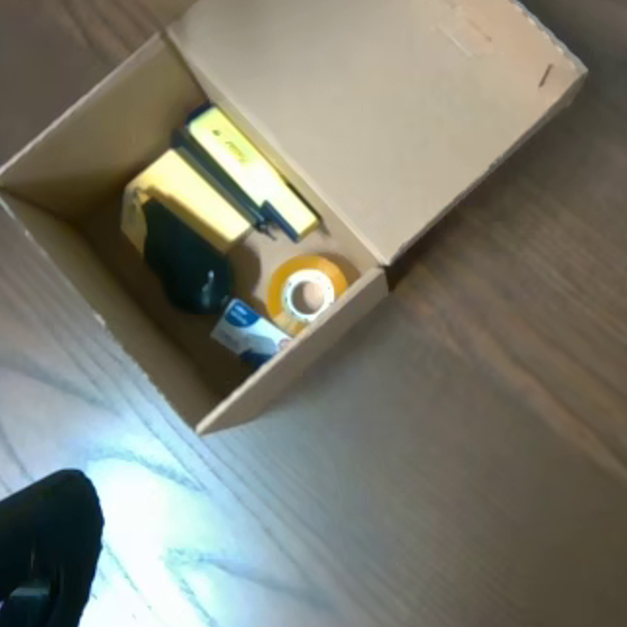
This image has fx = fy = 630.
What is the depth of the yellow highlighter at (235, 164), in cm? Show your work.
Physical size ≈ 11.1 cm
Endpoints: (191, 120), (305, 234)
Size in the image = sqrt((305 - 191)^2 + (234 - 120)^2) = 161 px
Depth = focal length * physical size / size in the image = 630 * 11.1 / 161 = 43.4 cm
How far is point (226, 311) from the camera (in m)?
0.420
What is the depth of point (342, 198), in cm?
34.5
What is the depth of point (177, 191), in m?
0.437
